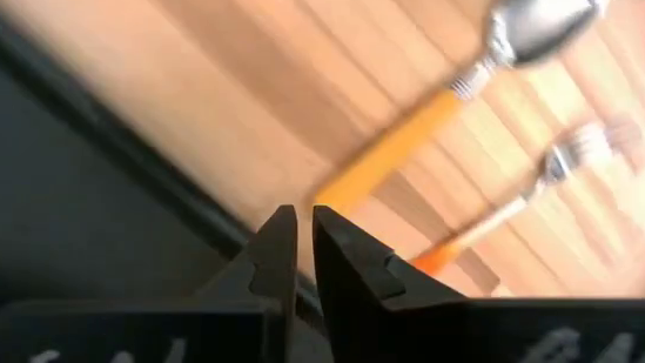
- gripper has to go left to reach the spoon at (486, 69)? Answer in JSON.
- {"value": false}
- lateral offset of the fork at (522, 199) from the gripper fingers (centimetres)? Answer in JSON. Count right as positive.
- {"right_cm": 14.0}
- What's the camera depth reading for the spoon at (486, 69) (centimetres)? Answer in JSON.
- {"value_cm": 21.0}
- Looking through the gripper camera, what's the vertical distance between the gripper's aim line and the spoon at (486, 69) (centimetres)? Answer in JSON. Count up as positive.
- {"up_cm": 2.5}
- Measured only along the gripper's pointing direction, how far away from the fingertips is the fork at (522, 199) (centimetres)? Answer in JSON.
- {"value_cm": 10.8}
